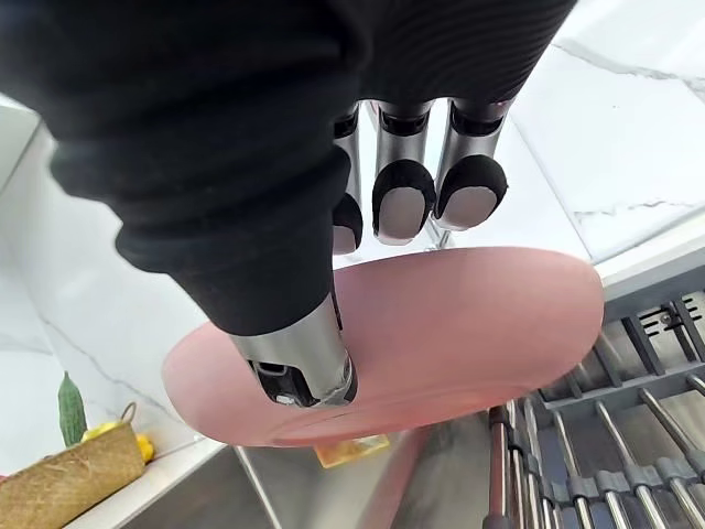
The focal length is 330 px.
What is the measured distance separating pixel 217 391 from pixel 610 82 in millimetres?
510

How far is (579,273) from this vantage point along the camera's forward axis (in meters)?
0.123

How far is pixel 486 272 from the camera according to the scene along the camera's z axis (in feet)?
0.375

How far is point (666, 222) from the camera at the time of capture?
36.8 centimetres

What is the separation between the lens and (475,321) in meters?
0.113

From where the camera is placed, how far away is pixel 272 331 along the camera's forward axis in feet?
0.225

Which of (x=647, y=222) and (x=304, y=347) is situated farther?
(x=647, y=222)

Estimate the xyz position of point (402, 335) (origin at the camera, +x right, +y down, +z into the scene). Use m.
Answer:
(0.020, 0.020, 0.111)

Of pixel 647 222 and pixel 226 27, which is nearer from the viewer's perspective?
pixel 226 27

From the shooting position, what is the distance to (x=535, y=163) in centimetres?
41.5

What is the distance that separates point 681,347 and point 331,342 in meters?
0.295

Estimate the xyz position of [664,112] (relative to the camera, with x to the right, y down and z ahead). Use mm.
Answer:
(354, -179, 361)

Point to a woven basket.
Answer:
(65,481)

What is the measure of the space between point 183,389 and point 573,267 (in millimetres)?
154

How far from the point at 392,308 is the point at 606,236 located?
1.336ft

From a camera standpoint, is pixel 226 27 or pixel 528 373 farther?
pixel 528 373

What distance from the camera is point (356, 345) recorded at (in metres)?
0.112

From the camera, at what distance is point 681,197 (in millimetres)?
361
